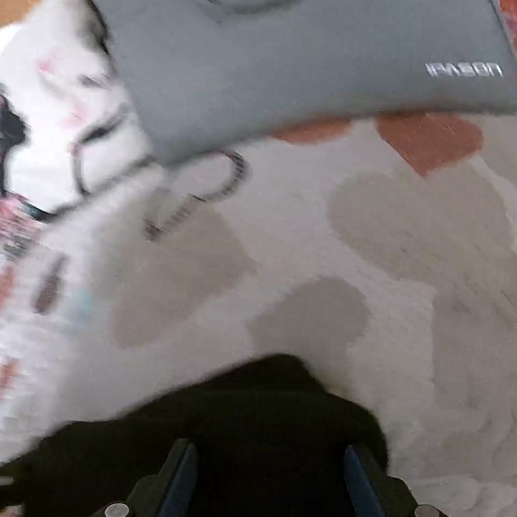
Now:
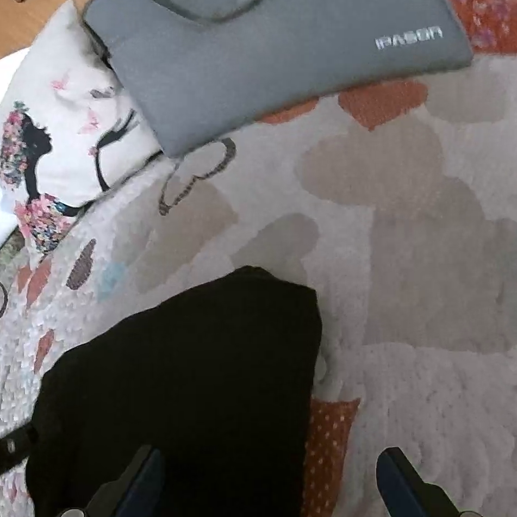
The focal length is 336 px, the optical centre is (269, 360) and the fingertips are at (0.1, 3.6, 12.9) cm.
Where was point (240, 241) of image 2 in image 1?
[258, 301]
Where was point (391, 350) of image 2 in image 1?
[452, 486]
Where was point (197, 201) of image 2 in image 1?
[197, 232]
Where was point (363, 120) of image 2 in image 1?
[411, 160]
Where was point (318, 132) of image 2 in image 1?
[354, 166]
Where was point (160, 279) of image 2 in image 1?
[148, 333]
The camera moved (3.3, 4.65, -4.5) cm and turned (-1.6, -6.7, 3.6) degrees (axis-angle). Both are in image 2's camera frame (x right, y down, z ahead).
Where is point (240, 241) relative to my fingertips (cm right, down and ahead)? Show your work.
In image 1: (258, 301)
Lens distortion: small
Corrected for the turn = (258, 301) rotated by (1.6, 6.7, -3.6) degrees = (293, 291)
Parallax in x = 293 − 240 = 53 px
Pixels from centre = 293 − 269 = 24 px
Depth = (focal length × move right − pixels from centre × move ahead) / parallax = (336 × 3.3 − 24 × (-4.5)) / 53 = (1108.8 − (-108)) / 53 = 1216.8 / 53 = 23.0 cm
Right of the camera ≈ -2.1 cm
Down from the camera ≈ -8.6 cm
Offset = (right, down, depth) − fingertips = (-2.1, -8.6, 23.0) − (0.1, 3.6, 12.9) = (-2.2, -12.2, 10.1) cm
Would closing now pinch that exact spot? no
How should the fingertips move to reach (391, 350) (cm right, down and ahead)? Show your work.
In image 1: (452, 486)
Lens distortion: too large to triangulate
Estimated depth ≈ 15.3 cm
Right of the camera ≈ 5.8 cm
Down from the camera ≈ -0.5 cm
Offset = (right, down, depth) − fingertips = (5.8, -0.5, 15.3) − (0.1, 3.6, 12.9) = (5.7, -4.1, 2.4) cm
Would closing now pinch that exact spot? no
